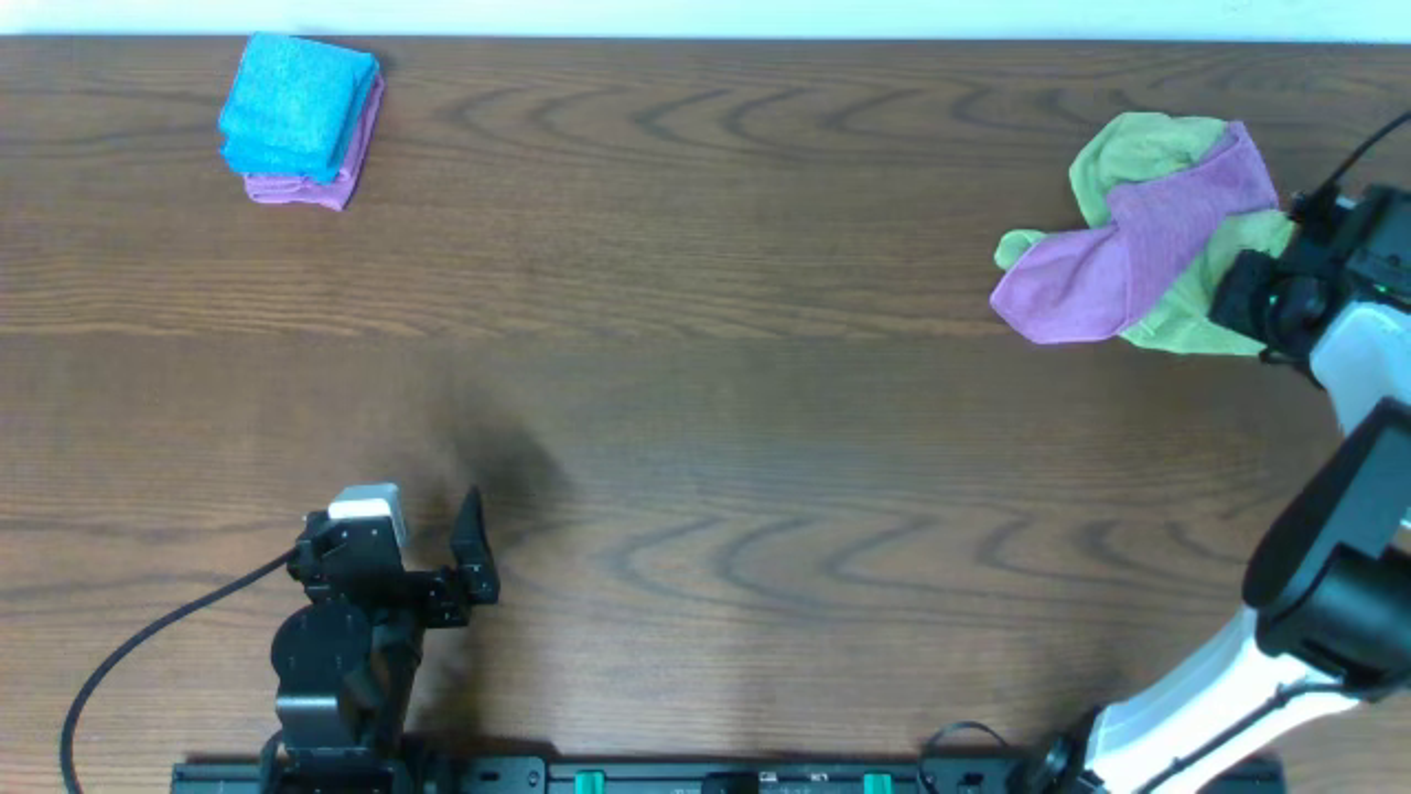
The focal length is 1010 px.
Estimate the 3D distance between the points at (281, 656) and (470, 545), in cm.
15.6
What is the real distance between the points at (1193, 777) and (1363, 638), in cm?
17.9
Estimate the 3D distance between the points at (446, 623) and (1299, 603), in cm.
54.0
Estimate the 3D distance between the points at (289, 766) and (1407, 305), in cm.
76.8
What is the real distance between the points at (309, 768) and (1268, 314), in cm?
77.6
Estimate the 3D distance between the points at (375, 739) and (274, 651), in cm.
9.5
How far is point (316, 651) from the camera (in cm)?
58.4
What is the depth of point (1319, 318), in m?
0.67
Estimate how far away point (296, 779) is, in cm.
61.9
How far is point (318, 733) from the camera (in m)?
0.58
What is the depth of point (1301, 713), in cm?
54.6
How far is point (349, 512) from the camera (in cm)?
76.6
